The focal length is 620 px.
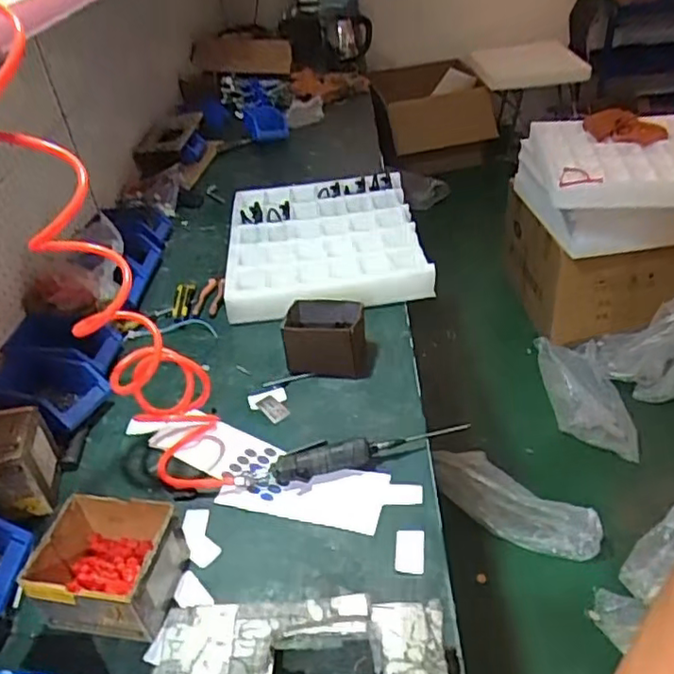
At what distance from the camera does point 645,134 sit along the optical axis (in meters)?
2.136

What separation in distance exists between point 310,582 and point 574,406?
57.34 inches

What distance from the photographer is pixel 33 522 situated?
897 millimetres

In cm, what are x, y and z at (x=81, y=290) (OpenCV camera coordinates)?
(-46.3, -8.5, 112.6)

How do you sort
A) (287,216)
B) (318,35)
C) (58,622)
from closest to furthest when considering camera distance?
(58,622)
(287,216)
(318,35)

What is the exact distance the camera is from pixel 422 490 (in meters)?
0.918

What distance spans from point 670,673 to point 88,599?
607 millimetres

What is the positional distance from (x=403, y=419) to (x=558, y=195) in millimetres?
1061

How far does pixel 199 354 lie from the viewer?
1192 millimetres

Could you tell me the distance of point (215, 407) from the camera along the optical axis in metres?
1.086

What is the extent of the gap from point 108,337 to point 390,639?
0.707 m

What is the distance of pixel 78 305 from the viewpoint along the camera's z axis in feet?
3.684

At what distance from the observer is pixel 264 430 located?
1.044 m

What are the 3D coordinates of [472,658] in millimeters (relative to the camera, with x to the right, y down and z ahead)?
(334, 794, 1532)

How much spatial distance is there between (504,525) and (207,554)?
3.428 feet

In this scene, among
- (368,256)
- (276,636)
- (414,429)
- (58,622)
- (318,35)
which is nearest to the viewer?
(276,636)

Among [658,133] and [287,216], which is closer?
[287,216]

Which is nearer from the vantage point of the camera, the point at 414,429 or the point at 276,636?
the point at 276,636

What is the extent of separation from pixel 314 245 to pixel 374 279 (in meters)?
0.163

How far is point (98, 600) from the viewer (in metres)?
0.711

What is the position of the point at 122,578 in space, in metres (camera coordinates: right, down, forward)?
(-0.281, 0.316, 0.813)

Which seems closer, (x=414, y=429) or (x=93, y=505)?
(x=93, y=505)

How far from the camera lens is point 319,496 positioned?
3.018 feet
